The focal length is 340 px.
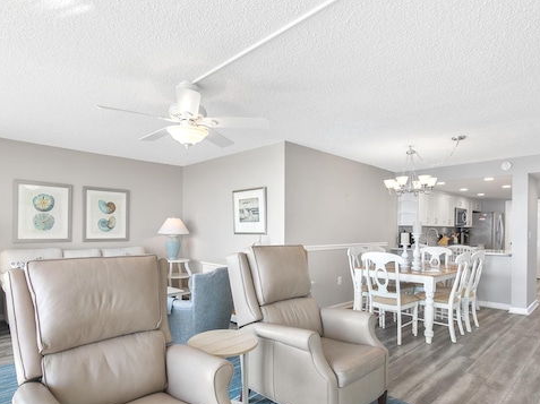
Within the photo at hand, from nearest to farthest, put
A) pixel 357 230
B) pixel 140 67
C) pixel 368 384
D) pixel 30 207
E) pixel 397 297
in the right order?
1. pixel 368 384
2. pixel 140 67
3. pixel 397 297
4. pixel 30 207
5. pixel 357 230

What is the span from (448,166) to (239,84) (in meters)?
4.60

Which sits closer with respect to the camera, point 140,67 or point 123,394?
point 123,394

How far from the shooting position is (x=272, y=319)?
7.86 feet

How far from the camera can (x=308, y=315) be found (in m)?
2.58

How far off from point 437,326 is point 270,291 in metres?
3.07

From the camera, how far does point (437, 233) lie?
8002 millimetres

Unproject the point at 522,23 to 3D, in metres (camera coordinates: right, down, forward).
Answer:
(1.39, -0.98, 2.00)

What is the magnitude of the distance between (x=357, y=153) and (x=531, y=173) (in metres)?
2.57

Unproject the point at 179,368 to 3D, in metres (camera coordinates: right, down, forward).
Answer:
(-0.45, 0.83, 1.62)

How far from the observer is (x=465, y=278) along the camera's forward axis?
406 centimetres

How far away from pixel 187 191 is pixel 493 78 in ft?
15.7

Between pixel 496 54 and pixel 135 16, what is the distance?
225cm

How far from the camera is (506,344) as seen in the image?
12.1 feet

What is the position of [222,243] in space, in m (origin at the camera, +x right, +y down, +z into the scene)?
(-0.77, 0.69, 5.40)

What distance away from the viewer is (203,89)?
9.33ft

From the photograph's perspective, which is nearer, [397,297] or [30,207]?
[397,297]

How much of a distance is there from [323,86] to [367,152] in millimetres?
2525

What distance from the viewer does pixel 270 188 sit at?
466 centimetres

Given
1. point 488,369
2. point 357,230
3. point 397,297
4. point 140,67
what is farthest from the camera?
point 357,230

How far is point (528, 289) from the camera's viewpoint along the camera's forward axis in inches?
201

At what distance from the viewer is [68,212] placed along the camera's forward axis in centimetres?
488
